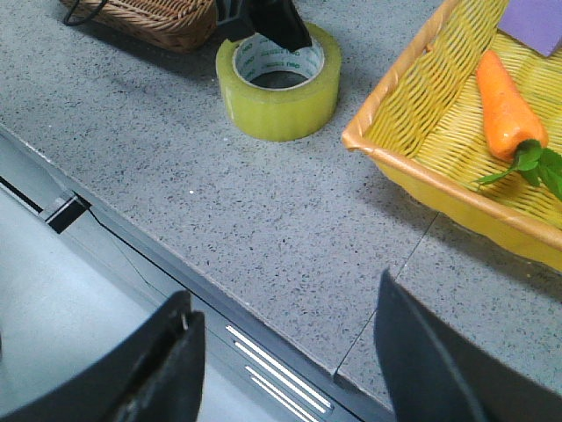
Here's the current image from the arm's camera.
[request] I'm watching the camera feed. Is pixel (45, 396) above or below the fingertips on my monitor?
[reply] Below
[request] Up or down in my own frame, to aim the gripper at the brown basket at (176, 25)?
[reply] Up
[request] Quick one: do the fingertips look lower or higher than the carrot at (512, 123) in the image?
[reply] Lower
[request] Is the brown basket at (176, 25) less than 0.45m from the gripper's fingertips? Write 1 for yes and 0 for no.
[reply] 1
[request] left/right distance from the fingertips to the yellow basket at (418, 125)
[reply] Right 10.9cm
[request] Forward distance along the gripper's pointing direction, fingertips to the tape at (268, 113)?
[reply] Approx. 27.1cm
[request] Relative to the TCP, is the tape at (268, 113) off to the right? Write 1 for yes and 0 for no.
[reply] 0
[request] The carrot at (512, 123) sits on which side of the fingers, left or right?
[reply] Right
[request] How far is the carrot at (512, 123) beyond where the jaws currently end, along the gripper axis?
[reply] Approx. 23.0cm
